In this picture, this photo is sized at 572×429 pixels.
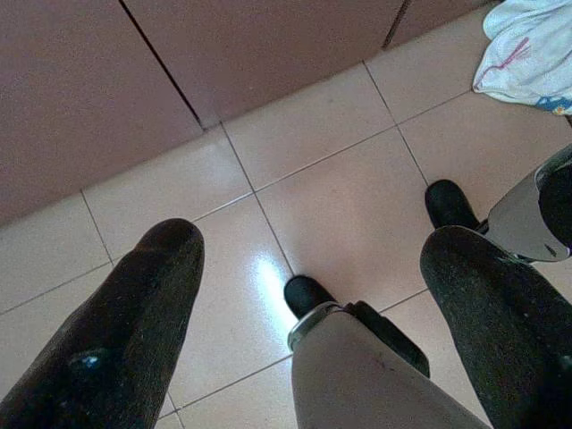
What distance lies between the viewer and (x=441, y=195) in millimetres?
653

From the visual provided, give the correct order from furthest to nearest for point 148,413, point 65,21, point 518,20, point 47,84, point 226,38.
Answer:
point 518,20
point 226,38
point 47,84
point 65,21
point 148,413

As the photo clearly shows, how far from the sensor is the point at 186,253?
3.39 inches

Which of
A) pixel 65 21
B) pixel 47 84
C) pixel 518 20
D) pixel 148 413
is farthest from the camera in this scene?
pixel 518 20

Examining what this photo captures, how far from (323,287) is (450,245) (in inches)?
22.67

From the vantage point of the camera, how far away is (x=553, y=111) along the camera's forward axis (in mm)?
668

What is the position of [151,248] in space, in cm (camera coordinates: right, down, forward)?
(-3.1, 0.8, 8.1)

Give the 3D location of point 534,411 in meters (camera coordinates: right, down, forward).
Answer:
(0.043, 0.034, 0.062)

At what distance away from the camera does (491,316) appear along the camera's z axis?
0.240ft

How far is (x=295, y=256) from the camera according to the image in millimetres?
654

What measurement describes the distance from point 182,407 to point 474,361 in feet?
2.235

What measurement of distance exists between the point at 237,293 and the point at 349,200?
0.862 feet

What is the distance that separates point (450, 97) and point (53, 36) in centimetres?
61.7

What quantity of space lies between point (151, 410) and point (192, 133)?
61.6 cm

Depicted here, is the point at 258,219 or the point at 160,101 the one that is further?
the point at 258,219

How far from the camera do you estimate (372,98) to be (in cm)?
66.8

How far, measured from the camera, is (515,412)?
67 millimetres

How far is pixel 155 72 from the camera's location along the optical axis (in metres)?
0.423

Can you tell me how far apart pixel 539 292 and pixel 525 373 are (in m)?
0.015

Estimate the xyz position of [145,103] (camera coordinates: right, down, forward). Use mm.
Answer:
(-190, -145, 474)

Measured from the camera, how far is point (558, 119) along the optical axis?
657 mm

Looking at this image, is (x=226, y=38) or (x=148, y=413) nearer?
(x=148, y=413)

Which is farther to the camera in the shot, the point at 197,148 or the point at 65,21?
the point at 197,148
